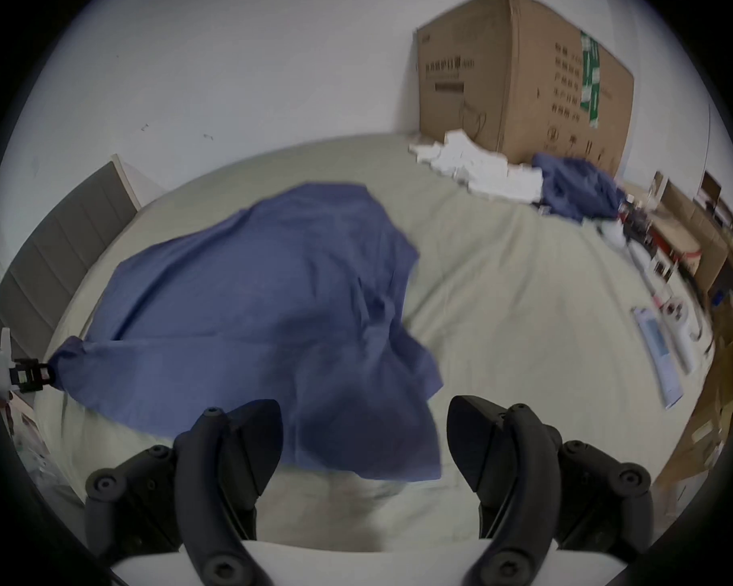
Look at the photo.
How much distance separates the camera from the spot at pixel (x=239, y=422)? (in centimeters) 7 cm.
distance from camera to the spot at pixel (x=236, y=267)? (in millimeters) 253 mm.
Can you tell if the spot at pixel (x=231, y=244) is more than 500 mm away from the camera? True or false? False.
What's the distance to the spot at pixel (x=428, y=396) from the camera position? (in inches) 6 in.
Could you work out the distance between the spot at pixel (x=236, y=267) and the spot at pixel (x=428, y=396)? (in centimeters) 25 cm.
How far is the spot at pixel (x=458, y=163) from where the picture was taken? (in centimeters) 40 cm.
